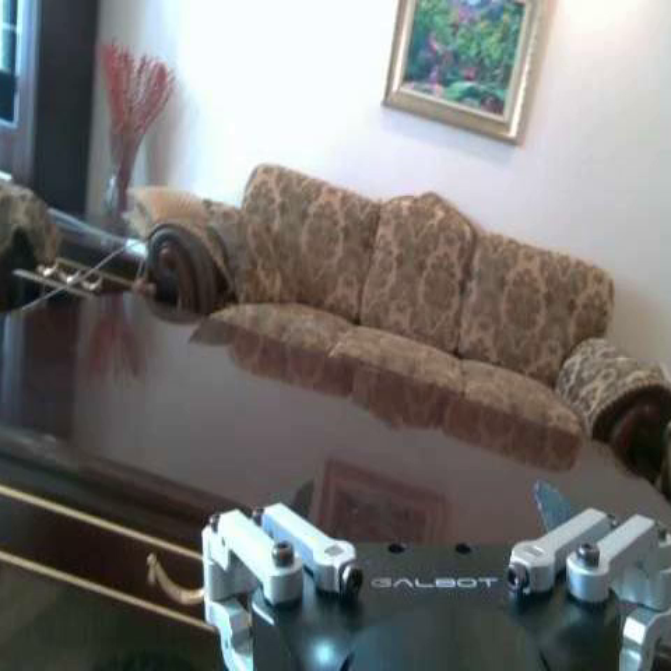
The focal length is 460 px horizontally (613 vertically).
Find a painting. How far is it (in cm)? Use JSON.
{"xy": [464, 55], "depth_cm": 261.6}
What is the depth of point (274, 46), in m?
2.733
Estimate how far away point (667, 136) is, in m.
2.566
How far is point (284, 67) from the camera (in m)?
2.740
